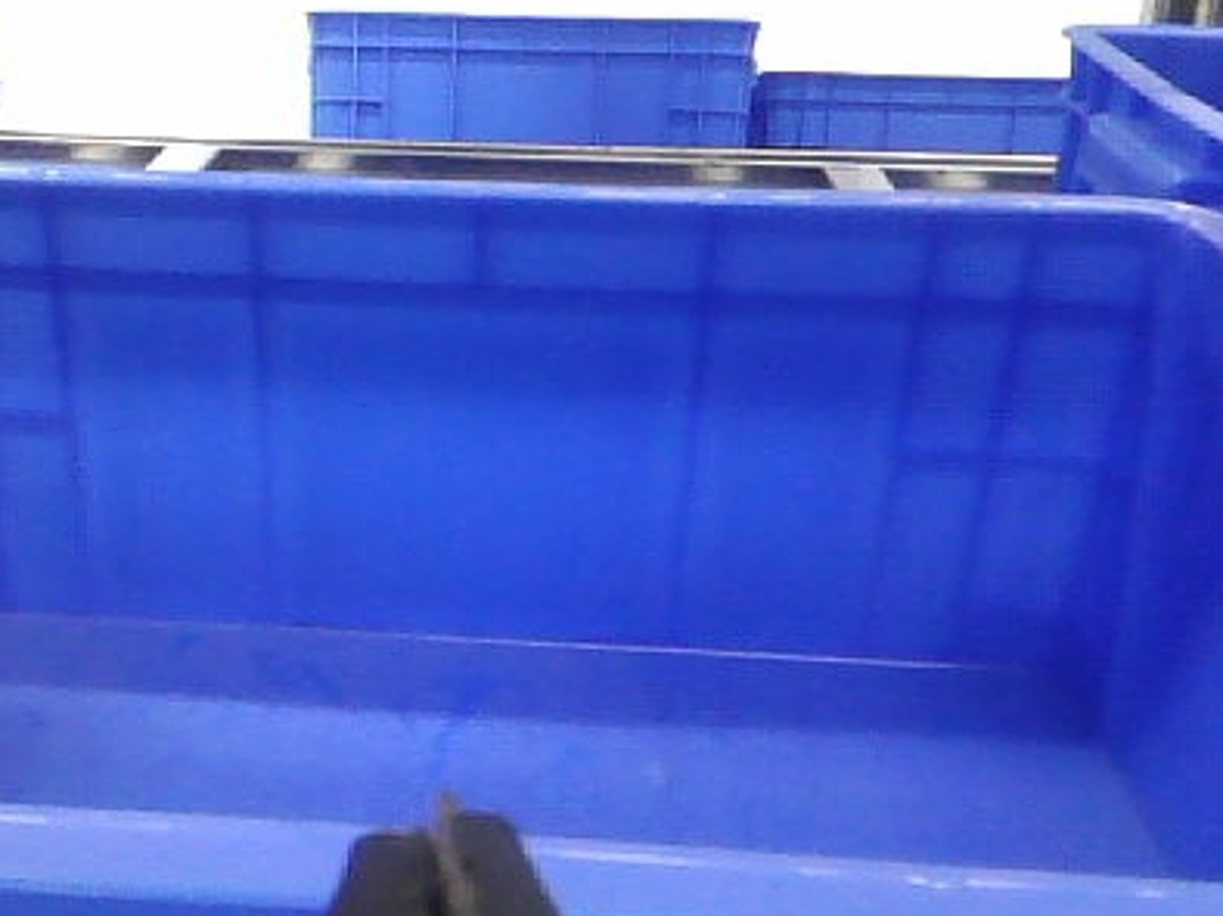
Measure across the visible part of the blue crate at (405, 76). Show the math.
Real size ≈ 42.7 cm
Opposite edges: (310, 74), (754, 85)
Size in the image = √((754 − 310)² + (85 − 74)²) = 444 px
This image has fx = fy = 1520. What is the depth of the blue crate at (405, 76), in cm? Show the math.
Depth = focal length × real size ÷ size in the image = 1520 × 42.7 ÷ 444 = 146.2 cm
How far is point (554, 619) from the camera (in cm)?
52.2
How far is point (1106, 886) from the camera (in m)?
0.183
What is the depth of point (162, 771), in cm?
46.5
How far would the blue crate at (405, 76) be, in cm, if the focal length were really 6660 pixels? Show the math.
Depth = focal length × real size ÷ size in the image = 6660 × 42.7 ÷ 444 = 640.5 cm
